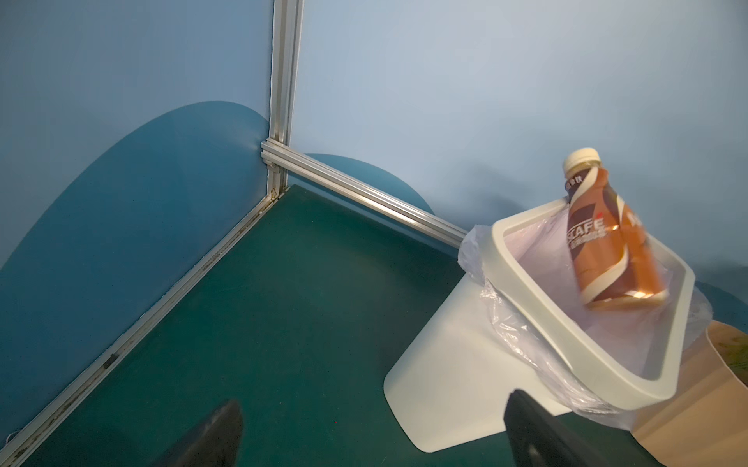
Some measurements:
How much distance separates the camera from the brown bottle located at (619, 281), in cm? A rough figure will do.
22 centimetres
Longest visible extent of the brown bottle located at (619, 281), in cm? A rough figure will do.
15 centimetres
